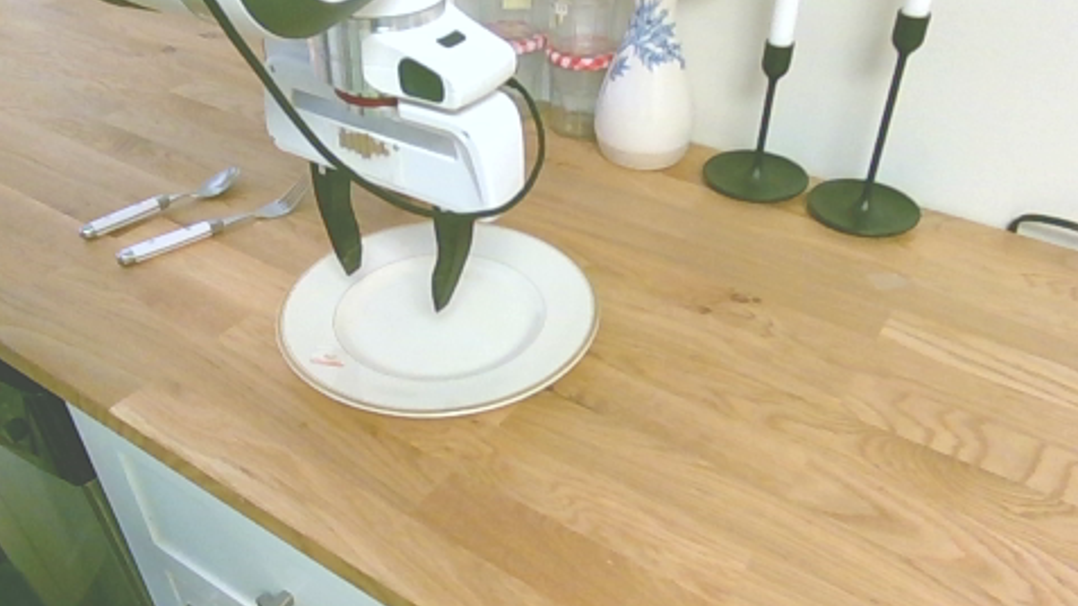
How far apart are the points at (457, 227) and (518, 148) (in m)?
0.073
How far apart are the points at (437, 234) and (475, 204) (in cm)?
5.5
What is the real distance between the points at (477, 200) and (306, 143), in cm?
14.6
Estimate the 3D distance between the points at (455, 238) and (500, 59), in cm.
12.7
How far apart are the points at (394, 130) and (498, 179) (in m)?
0.080
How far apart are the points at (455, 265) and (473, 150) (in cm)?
11.4
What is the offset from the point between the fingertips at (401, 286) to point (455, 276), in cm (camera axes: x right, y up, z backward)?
4.4, 0.4, 3.9
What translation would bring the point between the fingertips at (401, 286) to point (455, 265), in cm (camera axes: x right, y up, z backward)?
4.5, 1.2, 4.8
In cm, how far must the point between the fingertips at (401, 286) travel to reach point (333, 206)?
7.7
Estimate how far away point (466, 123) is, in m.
0.521
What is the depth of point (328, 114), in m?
0.595
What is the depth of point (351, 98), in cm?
55.4
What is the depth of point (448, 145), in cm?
55.1
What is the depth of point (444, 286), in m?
0.628
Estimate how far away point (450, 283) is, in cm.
63.4
